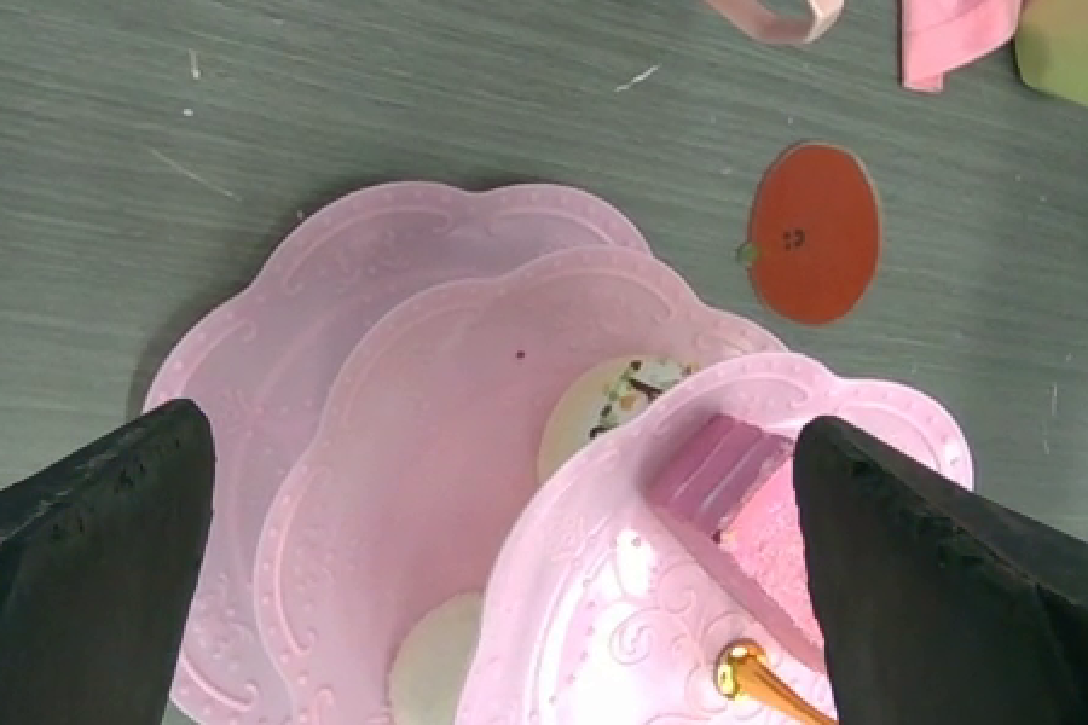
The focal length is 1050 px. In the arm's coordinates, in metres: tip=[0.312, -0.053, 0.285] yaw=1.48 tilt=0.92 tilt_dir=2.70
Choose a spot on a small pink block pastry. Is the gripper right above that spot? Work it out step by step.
Small pink block pastry: at (716, 494)
Where the gripper would land: (220, 340)
Error right in the image: about 0.066 m
Error up in the image: about -0.022 m
Image right, in the arm's axes = (cos(yaw), sin(yaw)) = (cos(1.48), sin(1.48)) = (0.091, 0.996)
Image up, in the arm's axes = (-sin(yaw), cos(yaw)) = (-0.996, 0.091)
Move = error right * image right + error up * image up = 0.066 * (0.091, 0.996) + (-0.022) * (-0.996, 0.091) = (0.028, 0.064) m
Target = tip + move = (0.312, -0.053) + (0.028, 0.064) = (0.340, 0.011) m
Distance to move = sqrt(0.028^2 + 0.064^2) = 0.070 m
Lined up (within 0.02 m)? 0.070 >= 0.02, so no
